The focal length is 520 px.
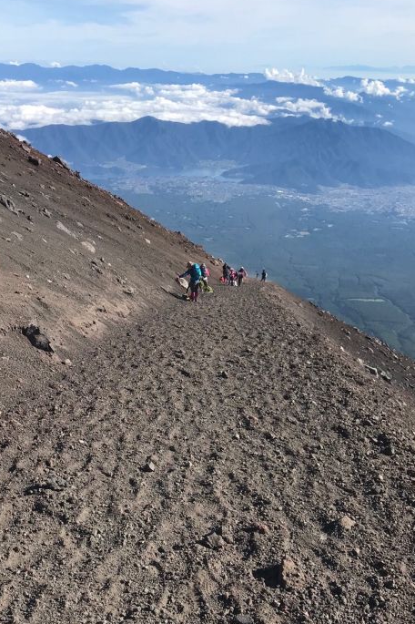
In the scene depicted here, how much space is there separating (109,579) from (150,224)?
106 ft

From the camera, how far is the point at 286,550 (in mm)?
7842

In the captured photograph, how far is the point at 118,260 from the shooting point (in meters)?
26.0

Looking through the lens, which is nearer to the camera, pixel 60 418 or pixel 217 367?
pixel 60 418

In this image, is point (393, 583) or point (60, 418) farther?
point (60, 418)

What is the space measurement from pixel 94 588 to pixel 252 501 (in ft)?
10.9

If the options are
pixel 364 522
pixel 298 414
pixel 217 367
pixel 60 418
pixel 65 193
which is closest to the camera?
pixel 364 522

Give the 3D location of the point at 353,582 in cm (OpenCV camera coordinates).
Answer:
(213, 395, 735)

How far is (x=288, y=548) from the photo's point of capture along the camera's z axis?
790cm

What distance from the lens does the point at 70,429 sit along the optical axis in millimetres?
10468

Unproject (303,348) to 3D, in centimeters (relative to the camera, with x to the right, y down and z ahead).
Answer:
(334, 127, 1796)

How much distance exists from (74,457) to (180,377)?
524cm

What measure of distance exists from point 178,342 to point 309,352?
4444 mm

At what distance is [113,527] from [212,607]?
2010 millimetres

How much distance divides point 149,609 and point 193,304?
1869 cm

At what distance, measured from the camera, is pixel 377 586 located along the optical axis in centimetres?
732

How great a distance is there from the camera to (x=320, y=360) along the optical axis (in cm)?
1685

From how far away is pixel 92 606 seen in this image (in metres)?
6.35

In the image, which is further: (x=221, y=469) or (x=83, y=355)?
(x=83, y=355)

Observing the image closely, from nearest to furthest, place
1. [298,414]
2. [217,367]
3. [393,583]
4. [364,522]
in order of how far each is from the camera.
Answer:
[393,583] < [364,522] < [298,414] < [217,367]

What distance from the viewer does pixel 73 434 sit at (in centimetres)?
1026

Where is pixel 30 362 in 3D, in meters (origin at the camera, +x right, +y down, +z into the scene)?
(-4.41, 1.26, 13.03)

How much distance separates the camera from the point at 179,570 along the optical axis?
7180mm
